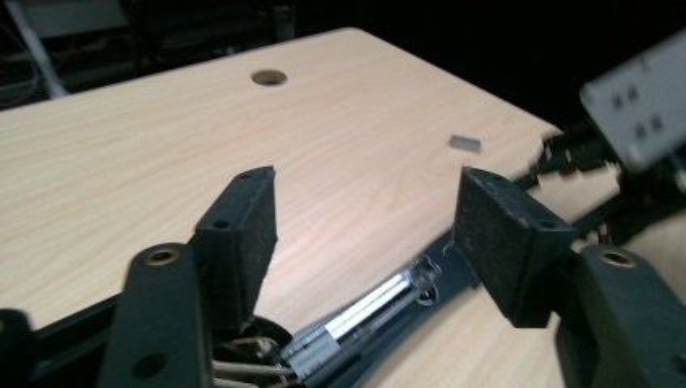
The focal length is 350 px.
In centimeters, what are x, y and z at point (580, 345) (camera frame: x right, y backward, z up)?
(4.6, -6.7, -2.9)

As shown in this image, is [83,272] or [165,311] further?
[83,272]

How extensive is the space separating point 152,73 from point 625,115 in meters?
1.344

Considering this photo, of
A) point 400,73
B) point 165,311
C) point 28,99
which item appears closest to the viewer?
point 165,311

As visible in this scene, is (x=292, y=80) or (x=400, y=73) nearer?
(x=292, y=80)

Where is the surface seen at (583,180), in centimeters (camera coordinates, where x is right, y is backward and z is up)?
(27.6, -40.1, 1.6)

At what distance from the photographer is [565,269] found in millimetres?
75

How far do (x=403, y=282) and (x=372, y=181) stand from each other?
148 millimetres

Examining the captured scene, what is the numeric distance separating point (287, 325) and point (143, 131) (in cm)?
27.4

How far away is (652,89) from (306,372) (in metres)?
0.235

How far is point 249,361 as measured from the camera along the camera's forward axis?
16.5cm

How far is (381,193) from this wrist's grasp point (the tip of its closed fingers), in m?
0.240

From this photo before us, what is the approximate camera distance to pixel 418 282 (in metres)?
0.233

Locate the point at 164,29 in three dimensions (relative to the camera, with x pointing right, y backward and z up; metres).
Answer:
(-0.541, -1.055, 0.498)

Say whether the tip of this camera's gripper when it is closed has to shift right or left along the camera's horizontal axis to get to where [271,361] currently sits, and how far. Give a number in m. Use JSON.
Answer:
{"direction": "left", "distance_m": 0.046}

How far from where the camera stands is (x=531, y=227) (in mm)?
73

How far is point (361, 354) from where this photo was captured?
0.223 metres

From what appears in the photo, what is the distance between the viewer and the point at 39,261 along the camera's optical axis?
0.849 ft

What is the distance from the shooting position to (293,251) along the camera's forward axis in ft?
0.950

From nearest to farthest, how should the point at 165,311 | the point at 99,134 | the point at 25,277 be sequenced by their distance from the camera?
the point at 165,311, the point at 25,277, the point at 99,134

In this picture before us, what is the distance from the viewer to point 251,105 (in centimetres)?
43.6

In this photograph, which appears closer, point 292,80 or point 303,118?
point 303,118

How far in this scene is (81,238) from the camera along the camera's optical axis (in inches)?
10.86

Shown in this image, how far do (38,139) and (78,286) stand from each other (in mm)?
199

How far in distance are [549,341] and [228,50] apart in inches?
48.81

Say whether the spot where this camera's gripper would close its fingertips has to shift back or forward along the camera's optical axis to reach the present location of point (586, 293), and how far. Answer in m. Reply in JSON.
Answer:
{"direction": "back", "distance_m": 0.047}

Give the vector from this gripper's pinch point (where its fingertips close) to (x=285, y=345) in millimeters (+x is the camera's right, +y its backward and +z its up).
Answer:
(-42, -85, -83)
